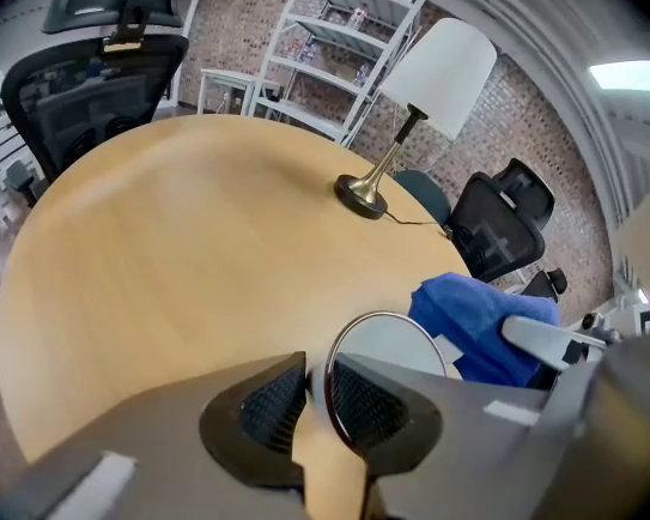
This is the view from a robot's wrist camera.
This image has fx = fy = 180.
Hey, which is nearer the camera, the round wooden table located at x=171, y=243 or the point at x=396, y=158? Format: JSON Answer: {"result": "round wooden table located at x=171, y=243"}
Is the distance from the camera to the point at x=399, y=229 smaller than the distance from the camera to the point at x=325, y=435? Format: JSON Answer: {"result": false}
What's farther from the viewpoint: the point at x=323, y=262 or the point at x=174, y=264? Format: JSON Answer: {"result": "point at x=323, y=262"}
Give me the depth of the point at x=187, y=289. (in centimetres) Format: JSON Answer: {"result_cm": 14.0}
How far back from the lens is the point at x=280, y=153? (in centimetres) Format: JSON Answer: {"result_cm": 38.3}
